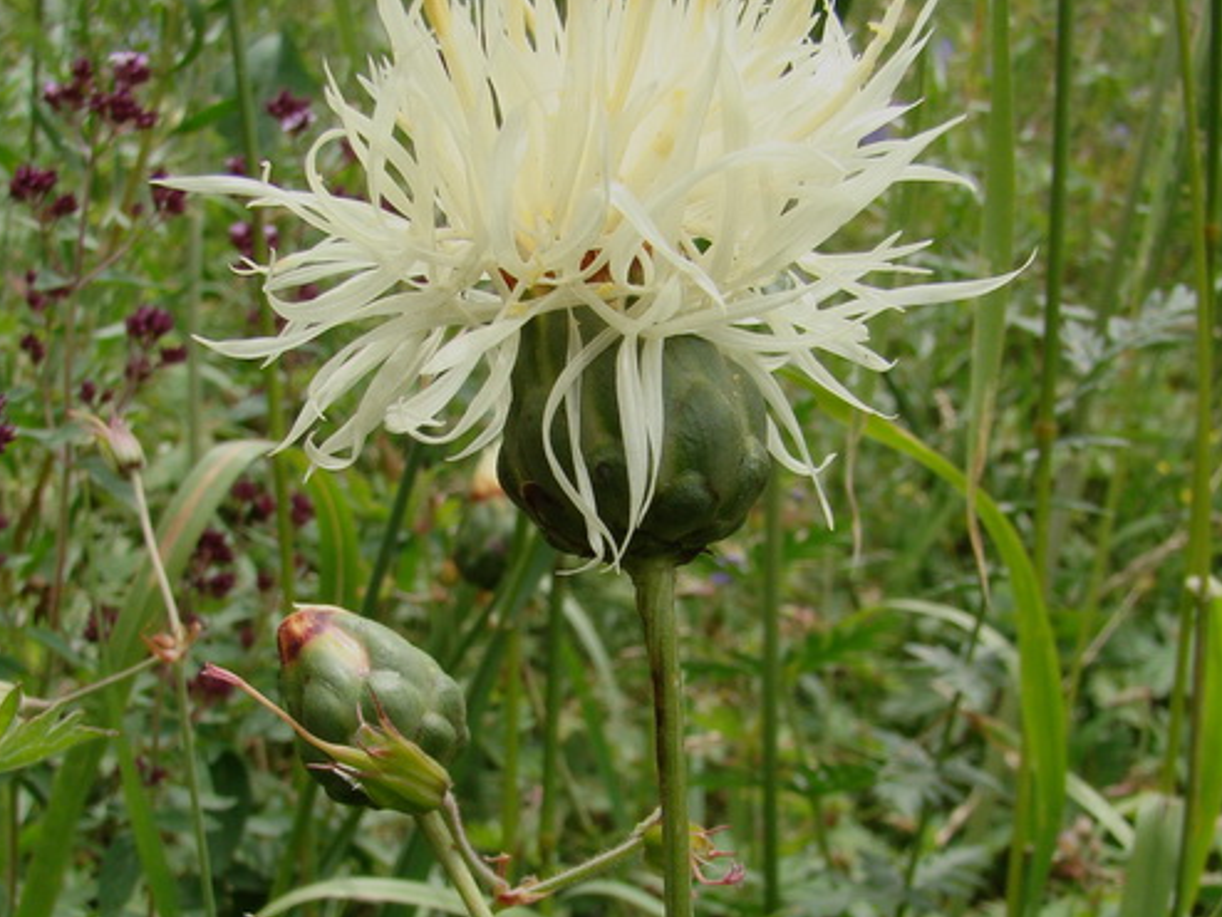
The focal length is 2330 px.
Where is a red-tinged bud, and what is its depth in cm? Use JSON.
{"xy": [370, 710], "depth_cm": 17.8}
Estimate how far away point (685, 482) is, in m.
0.168
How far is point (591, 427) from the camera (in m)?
0.170
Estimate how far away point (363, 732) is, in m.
0.175
